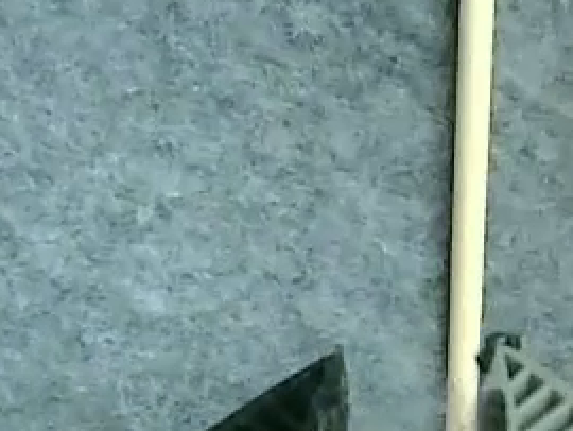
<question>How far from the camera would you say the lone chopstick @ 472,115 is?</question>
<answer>15.3 cm.</answer>
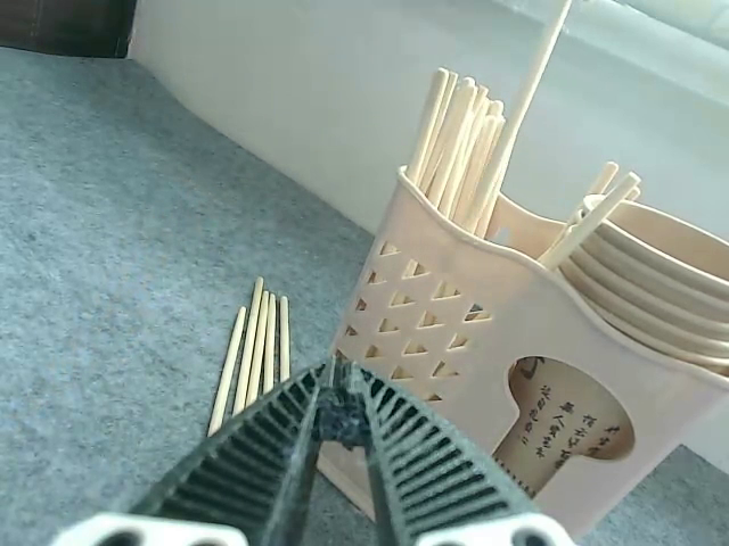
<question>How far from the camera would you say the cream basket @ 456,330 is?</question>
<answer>20.8 cm.</answer>
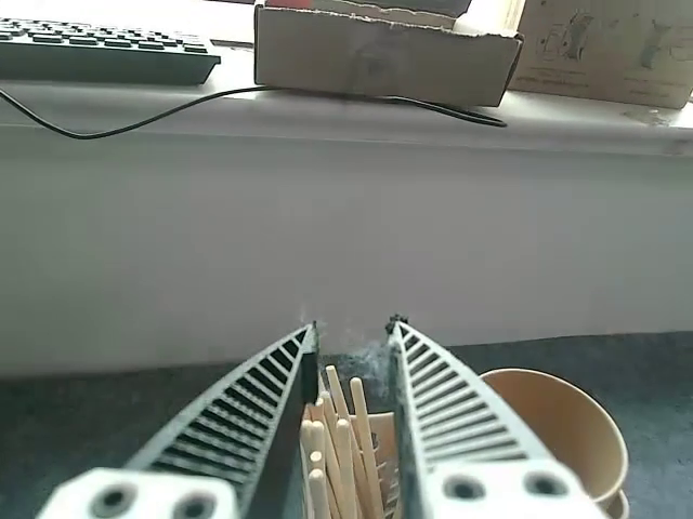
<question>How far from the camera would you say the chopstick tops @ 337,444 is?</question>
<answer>21.9 cm.</answer>
